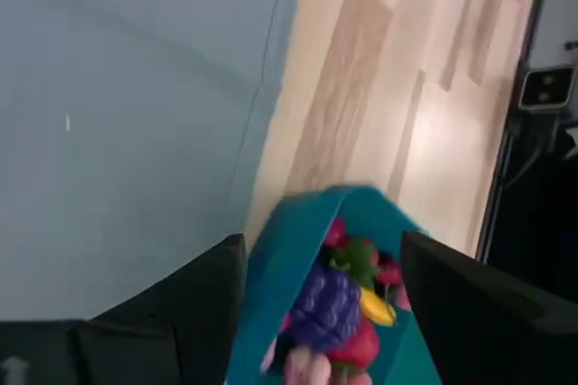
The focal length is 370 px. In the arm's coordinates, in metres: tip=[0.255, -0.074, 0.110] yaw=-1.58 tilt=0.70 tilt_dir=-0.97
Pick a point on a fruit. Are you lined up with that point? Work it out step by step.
Fruit: at (378, 311)
Going straight down, the gripper lands at: (189, 224)
Offset right in the image ~ 0.127 m
Offset up in the image ~ -0.065 m
Image right, in the arm's axes = (cos(yaw), sin(yaw)) = (cos(-1.58), sin(-1.58)) = (-0.009, -1.000)
Image up, in the arm's axes = (-sin(yaw), cos(yaw)) = (1.000, -0.009)
Move = offset right * image right + offset up * image up = 0.127 * (-0.009, -1.000) + (-0.065) * (1.000, -0.009) = (-0.066, -0.126) m
New position = tip + move = (0.255, -0.074) + (-0.066, -0.126) = (0.189, -0.200) m
Length of the move = sqrt((-0.066)**2 + (-0.126)**2) = 0.142 m
Lined up (within 0.02 m)? 0.142 >= 0.02, so no
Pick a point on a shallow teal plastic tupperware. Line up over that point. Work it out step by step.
Shallow teal plastic tupperware: at (287, 247)
Going straight down, the gripper lands at: (189, 224)
Offset right in the image ~ 0.041 m
Offset up in the image ~ -0.012 m
Image right, in the arm's axes = (cos(yaw), sin(yaw)) = (cos(-1.58), sin(-1.58)) = (-0.009, -1.000)
Image up, in the arm's axes = (-sin(yaw), cos(yaw)) = (1.000, -0.009)
Move = offset right * image right + offset up * image up = 0.041 * (-0.009, -1.000) + (-0.012) * (1.000, -0.009) = (-0.012, -0.041) m
New position = tip + move = (0.255, -0.074) + (-0.012, -0.041) = (0.243, -0.115) m
Length of the move = sqrt((-0.012)**2 + (-0.041)**2) = 0.043 m
Already lined up (within 0.02 m)? 0.043 >= 0.02, so no
